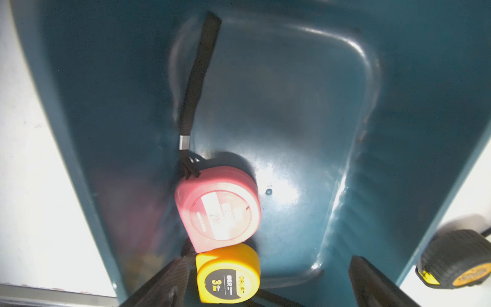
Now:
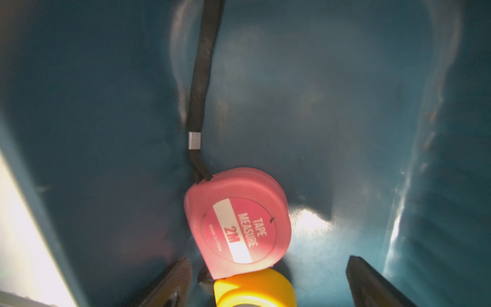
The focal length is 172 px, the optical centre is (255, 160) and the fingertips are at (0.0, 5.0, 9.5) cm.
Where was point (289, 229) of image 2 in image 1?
[260, 215]
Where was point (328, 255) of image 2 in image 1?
[286, 232]
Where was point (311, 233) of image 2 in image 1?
[274, 216]
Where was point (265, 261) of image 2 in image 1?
[239, 238]
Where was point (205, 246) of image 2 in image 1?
[192, 228]
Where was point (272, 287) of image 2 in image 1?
[243, 256]
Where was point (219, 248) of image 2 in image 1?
[203, 229]
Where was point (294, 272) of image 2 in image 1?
[260, 245]
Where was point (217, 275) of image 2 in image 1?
[200, 249]
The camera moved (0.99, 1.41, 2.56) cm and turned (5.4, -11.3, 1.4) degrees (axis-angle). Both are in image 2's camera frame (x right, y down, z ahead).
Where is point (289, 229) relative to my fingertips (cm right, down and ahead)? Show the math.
Same point in image 1: (260, 215)
Lens distortion: small
Without the rotation = (260, 215) rotated by (-5.4, 11.3, -1.4) degrees = (297, 235)
Disparity in x = 297 − 289 = 8 px, too small to triangulate
Depth ≈ 10.5 cm
Right of the camera ≈ 2.1 cm
Down from the camera ≈ 3.9 cm
Offset = (right, down, depth) − fingertips = (2.1, 3.9, 10.5) − (0.0, 5.0, 9.5) = (2.1, -1.1, 1.0) cm
Between the fingers? maybe
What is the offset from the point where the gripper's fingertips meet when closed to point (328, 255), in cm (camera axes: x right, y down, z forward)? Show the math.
Same point in image 1: (286, 232)
Lens distortion: small
Without the rotation = (286, 232) rotated by (-5.4, 11.3, -1.4) degrees = (327, 256)
Disparity in x = 327 − 328 = -1 px, too small to triangulate
Depth ≈ 12.7 cm
Right of the camera ≈ 5.3 cm
Down from the camera ≈ 6.5 cm
Offset = (right, down, depth) − fingertips = (5.3, 6.5, 12.7) − (0.0, 5.0, 9.5) = (5.3, 1.5, 3.2) cm
Between the fingers? no
